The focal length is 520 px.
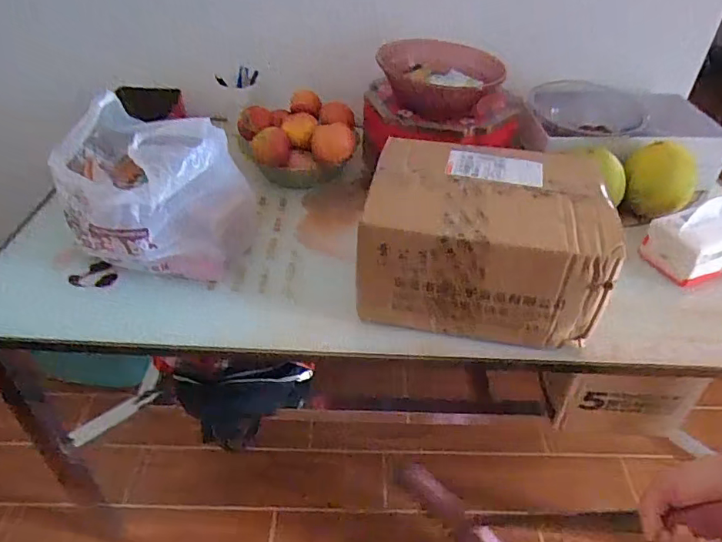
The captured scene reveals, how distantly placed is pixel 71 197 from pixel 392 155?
453 millimetres

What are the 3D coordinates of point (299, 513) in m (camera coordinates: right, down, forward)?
(-0.142, 0.556, 1.193)

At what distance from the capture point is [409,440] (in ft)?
4.452

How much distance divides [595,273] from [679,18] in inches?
28.34

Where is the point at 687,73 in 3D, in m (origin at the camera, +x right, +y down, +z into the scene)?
(0.703, -0.425, 1.121)

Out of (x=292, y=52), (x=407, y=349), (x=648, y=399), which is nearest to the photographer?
(x=407, y=349)

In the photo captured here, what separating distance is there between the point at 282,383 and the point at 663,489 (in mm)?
704

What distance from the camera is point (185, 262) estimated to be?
2.494ft

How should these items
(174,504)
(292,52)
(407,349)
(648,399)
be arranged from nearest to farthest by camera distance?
(407,349)
(648,399)
(292,52)
(174,504)

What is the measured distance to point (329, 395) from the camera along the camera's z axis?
1.040 metres

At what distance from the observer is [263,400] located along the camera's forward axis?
1.018m

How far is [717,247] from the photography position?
30.73 inches

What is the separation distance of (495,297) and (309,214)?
0.411 meters

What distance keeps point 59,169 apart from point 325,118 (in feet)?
1.631

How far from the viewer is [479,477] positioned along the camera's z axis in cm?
132.8

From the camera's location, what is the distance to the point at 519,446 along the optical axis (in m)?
1.355

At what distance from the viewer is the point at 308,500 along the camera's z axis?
4.034 ft

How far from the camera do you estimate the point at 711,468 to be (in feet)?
1.410

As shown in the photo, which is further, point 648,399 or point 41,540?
point 41,540

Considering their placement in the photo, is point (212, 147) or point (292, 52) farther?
point (292, 52)

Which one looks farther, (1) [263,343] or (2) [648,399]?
(2) [648,399]

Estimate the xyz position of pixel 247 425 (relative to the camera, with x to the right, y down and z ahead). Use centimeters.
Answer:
(-22.3, 30.3, 102.4)

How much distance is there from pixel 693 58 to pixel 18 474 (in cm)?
186.2
